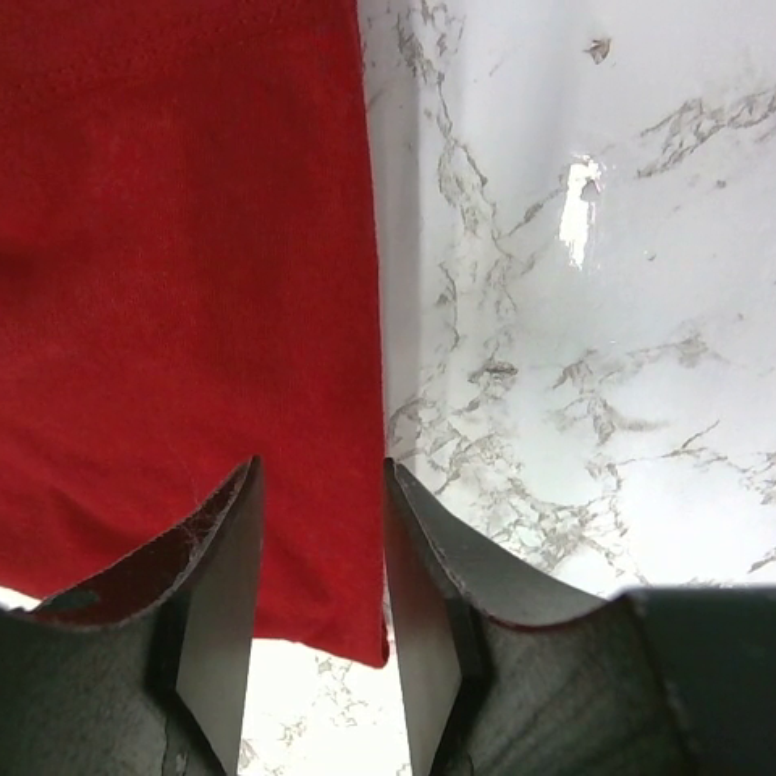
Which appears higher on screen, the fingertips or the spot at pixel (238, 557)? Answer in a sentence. In the frame, the fingertips appear higher than the spot at pixel (238, 557).
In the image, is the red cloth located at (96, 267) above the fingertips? Yes.
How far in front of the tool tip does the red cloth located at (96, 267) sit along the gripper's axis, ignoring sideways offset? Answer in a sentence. Measured along the approach axis, the fingertips are short of the red cloth by 6.1 centimetres.
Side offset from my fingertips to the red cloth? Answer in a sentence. Seen from the wrist camera, the red cloth is offset from the fingertips by 6.3 centimetres to the left.
